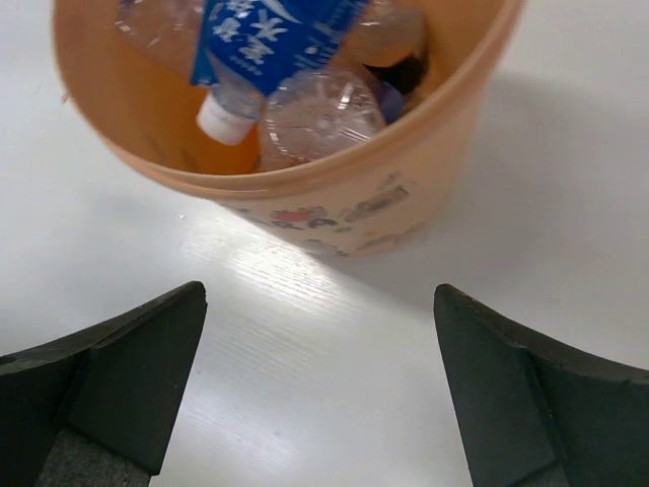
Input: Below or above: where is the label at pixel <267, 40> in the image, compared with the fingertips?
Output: above
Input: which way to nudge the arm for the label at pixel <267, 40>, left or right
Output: left
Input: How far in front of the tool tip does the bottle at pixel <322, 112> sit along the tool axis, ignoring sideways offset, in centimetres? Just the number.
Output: 9.1
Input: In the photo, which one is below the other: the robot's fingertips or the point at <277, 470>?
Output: the point at <277, 470>
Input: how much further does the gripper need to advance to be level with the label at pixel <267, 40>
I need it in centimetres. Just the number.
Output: 11.6
